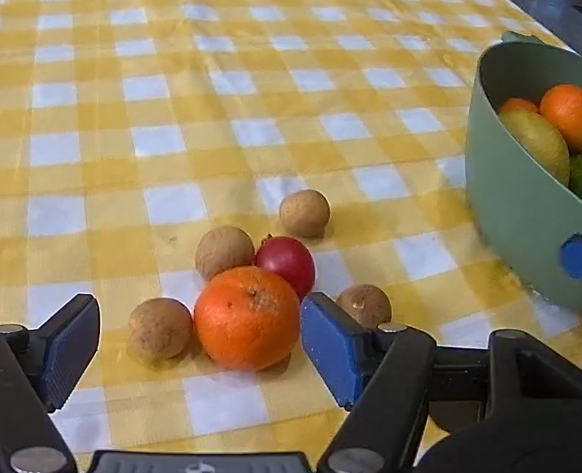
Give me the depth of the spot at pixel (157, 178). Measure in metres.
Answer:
Roughly 0.286 m.
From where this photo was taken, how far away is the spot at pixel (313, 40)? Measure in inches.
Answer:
Somewhere near 16.9 in.
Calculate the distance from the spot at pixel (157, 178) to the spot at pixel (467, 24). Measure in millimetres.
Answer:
That's roughly 404 mm.
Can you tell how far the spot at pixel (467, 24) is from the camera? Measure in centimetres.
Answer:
I'd say 52.5 cm.
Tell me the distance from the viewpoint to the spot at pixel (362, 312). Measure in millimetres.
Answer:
The spot at pixel (362, 312) sits about 228 mm away.
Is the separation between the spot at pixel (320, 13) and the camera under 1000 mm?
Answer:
yes
